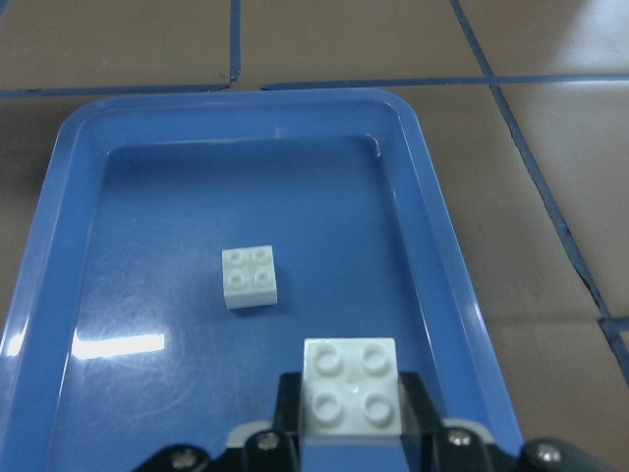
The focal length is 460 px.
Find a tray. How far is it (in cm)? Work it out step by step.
Position in the image: (128, 361)
Edges: (16, 288), (464, 268)
Size in the image = sqrt((464 - 16)**2 + (288 - 268)**2) = 448 px
Real size ~ 26.3 cm
Depth = focal length * real size / size in the image = 460 * 26.3 / 448 = 27.0 cm
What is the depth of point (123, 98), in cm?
35.3
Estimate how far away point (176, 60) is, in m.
0.432
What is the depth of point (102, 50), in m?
0.436
